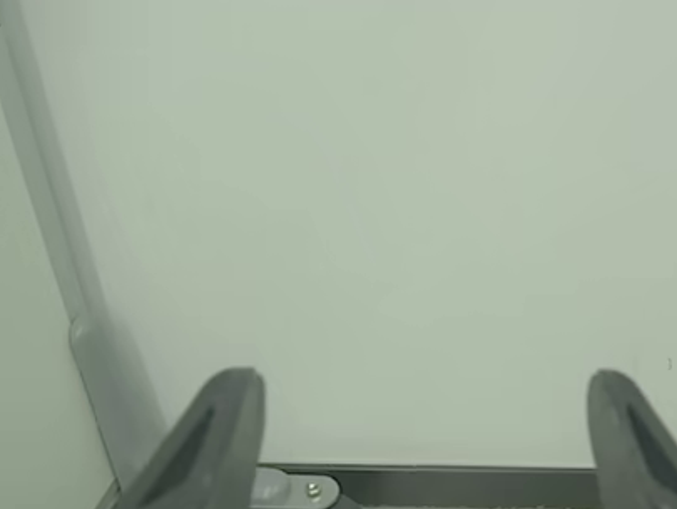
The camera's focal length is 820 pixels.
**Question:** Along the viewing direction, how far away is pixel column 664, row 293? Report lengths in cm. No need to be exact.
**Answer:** That's 67 cm.

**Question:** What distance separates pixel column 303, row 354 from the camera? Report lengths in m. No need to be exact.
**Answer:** That's 0.77 m.

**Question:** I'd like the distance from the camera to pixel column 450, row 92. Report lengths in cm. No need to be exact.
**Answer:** 64 cm or so.

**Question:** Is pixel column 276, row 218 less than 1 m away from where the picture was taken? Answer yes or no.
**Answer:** Yes.

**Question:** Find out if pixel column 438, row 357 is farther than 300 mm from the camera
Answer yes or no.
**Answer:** Yes.

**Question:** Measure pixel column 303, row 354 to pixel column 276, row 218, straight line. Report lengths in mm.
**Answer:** That's roughly 139 mm.

